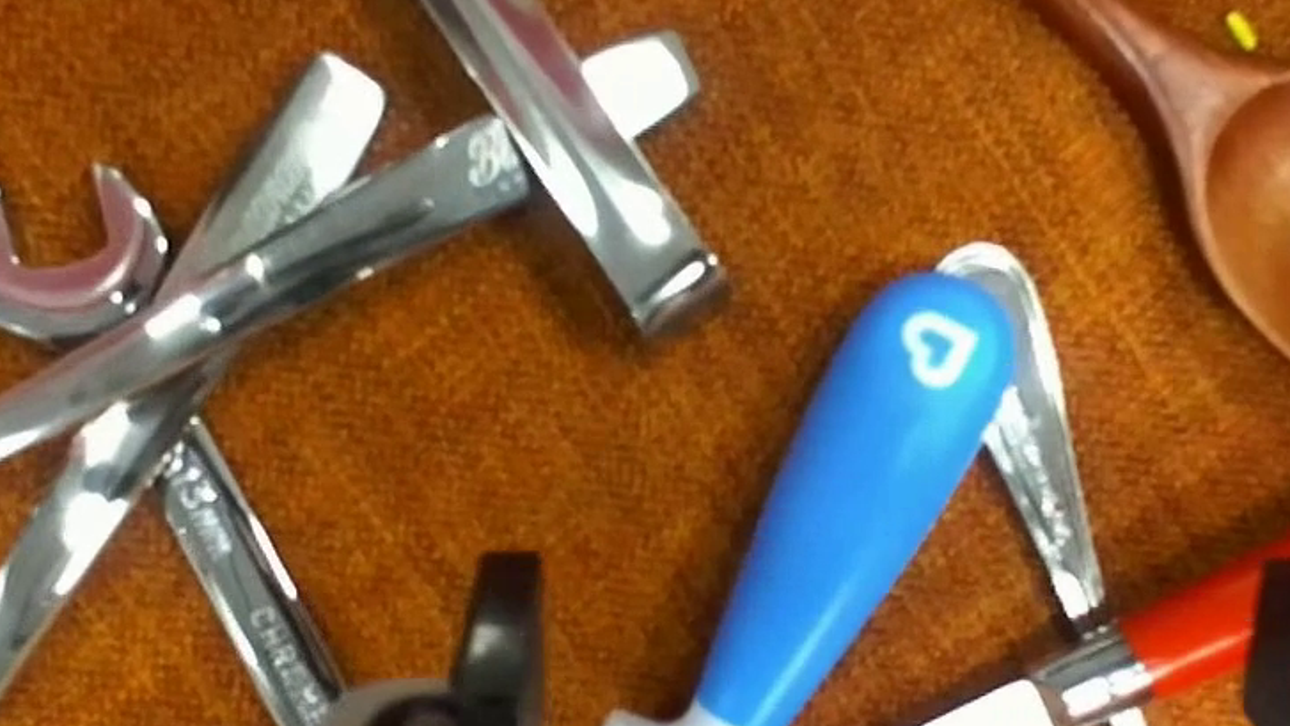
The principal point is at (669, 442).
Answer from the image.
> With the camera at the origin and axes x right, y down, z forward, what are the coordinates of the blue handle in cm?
3.6, -0.5, 19.5
